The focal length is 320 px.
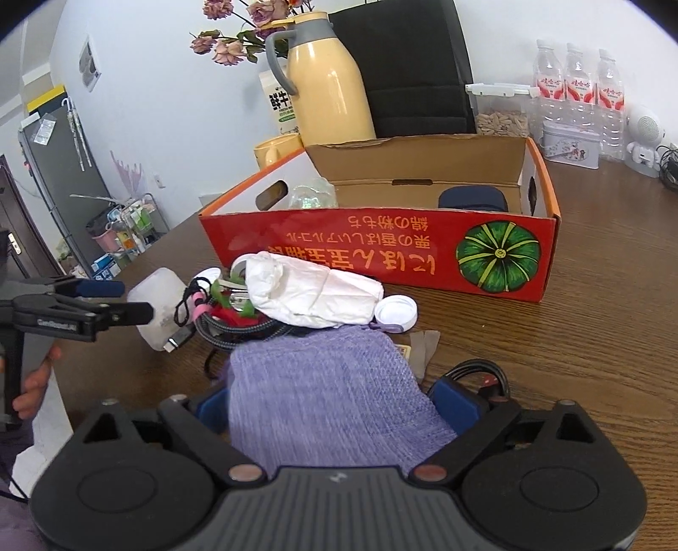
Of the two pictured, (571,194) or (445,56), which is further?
(445,56)

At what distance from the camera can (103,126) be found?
56.16 inches

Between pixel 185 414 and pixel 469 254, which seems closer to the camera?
pixel 185 414

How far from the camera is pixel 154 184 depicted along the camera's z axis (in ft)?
4.911

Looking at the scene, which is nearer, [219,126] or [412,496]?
[412,496]

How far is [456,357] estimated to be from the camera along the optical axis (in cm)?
18.9

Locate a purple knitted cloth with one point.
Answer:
[335,382]

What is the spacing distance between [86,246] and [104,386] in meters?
2.659

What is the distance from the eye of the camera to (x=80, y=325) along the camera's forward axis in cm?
16.1

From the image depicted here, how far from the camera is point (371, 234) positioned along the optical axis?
0.738 ft

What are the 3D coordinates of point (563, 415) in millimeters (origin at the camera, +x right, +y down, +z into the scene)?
(63, 31, 69)

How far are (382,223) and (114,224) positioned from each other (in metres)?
2.068

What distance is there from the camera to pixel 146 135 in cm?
123.6

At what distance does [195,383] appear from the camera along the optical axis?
8.87 inches

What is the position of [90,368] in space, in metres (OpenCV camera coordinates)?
(-0.296, 0.073, 0.282)

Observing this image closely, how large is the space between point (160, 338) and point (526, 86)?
2.226 ft

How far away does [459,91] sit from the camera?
43.0cm

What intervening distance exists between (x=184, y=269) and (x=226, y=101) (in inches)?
32.21
